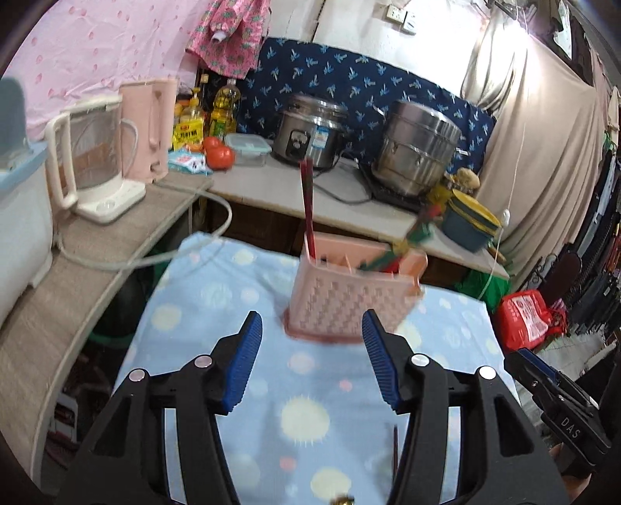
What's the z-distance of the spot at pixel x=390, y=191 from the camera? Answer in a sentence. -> That's 78.1 cm.
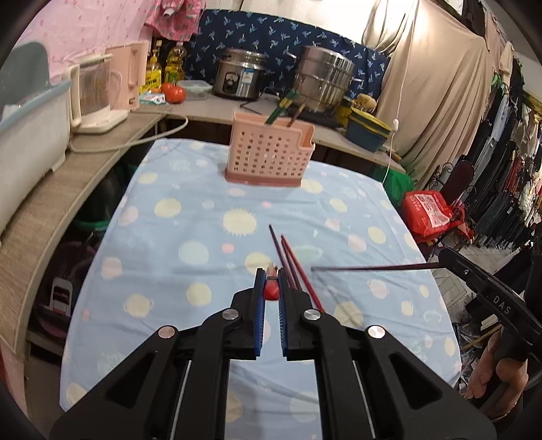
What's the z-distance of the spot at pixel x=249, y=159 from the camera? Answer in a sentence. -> That's 42.8 cm.
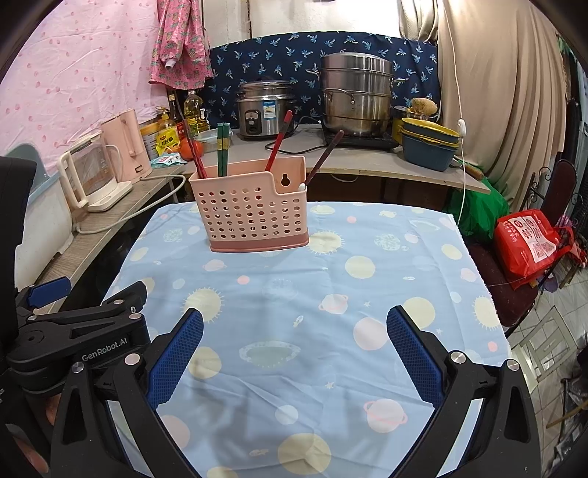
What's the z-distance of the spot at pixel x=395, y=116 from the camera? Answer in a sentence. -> That's 80.6 cm.
